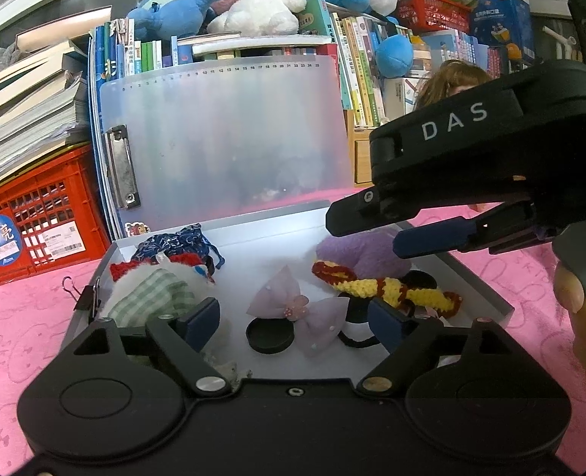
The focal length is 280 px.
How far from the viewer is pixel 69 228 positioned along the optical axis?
0.928 ft

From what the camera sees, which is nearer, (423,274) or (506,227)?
(506,227)

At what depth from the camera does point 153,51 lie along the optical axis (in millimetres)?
273

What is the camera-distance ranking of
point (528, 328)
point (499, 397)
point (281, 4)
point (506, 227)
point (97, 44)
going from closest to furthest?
point (499, 397), point (506, 227), point (528, 328), point (97, 44), point (281, 4)

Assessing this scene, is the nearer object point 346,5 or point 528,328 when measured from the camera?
point 528,328

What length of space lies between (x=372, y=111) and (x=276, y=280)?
39.9 cm

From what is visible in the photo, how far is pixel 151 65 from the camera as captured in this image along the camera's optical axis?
0.917 ft

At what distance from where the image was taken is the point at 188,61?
1.004 feet

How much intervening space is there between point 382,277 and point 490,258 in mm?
153

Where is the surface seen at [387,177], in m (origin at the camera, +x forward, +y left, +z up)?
(0.080, -0.028, 0.018)

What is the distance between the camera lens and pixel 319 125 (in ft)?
1.208

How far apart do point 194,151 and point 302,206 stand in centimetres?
14.9

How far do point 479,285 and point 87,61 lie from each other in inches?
18.84

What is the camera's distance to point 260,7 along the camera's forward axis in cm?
33.4

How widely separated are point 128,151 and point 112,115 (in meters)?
0.051

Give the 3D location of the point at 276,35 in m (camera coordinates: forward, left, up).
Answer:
(0.327, 0.024, 0.286)

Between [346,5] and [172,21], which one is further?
[346,5]

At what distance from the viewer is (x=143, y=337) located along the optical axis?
3.21 inches

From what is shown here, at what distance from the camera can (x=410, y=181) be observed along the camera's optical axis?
0.080m

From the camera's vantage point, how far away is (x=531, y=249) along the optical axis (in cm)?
25.2

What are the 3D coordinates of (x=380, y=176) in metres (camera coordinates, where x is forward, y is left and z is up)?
(0.081, -0.026, 0.019)

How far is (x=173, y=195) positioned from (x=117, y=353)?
0.290 meters

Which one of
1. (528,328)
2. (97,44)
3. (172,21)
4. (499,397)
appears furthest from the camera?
(172,21)
